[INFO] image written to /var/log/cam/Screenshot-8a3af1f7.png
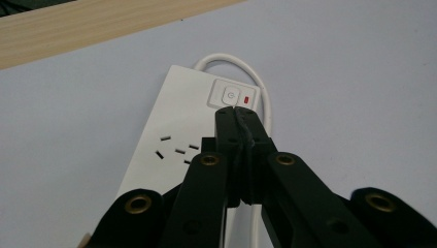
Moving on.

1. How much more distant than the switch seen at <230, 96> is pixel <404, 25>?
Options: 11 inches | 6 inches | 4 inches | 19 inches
4 inches
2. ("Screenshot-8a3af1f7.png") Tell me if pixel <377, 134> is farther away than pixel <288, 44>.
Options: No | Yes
No
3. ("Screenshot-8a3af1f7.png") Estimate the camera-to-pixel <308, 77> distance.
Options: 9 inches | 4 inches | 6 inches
9 inches
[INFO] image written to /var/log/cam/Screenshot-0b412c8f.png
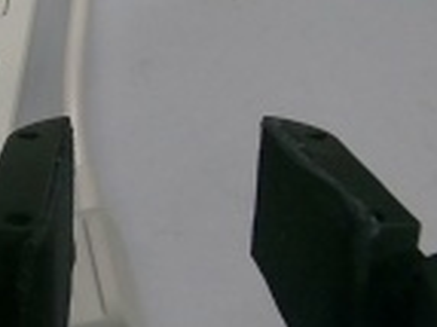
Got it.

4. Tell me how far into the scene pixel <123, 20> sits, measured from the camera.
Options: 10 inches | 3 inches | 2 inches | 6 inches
10 inches
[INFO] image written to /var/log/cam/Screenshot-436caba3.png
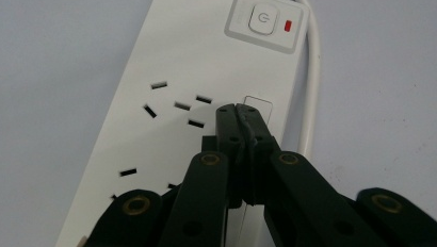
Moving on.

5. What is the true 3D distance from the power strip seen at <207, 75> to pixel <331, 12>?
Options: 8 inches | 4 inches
4 inches
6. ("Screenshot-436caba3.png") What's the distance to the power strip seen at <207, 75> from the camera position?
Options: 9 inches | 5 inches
5 inches
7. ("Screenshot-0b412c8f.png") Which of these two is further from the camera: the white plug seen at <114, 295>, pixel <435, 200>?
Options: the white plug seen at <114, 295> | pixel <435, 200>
pixel <435, 200>
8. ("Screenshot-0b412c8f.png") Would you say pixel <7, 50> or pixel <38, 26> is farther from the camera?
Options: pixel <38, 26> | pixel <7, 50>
pixel <38, 26>
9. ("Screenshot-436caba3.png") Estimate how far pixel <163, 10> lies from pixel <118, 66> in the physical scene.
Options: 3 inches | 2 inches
2 inches
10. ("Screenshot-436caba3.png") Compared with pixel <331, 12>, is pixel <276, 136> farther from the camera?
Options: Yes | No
No
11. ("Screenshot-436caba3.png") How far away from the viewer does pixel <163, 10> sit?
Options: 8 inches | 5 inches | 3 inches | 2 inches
5 inches
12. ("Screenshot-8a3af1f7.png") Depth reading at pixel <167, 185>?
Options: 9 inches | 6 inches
6 inches
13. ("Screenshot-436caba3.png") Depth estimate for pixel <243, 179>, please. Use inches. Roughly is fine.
3 inches
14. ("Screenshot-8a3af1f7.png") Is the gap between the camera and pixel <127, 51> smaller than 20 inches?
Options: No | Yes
Yes
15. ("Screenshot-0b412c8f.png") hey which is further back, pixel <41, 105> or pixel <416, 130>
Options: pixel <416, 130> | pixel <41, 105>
pixel <416, 130>
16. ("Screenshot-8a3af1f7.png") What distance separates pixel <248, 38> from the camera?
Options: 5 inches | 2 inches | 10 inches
10 inches
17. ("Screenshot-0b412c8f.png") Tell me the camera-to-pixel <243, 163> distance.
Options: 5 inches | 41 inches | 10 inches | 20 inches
10 inches
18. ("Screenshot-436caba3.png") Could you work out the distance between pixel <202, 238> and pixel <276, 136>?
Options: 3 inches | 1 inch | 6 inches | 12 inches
3 inches
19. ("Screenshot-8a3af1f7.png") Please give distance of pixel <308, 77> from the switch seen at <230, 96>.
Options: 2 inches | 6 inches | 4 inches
4 inches
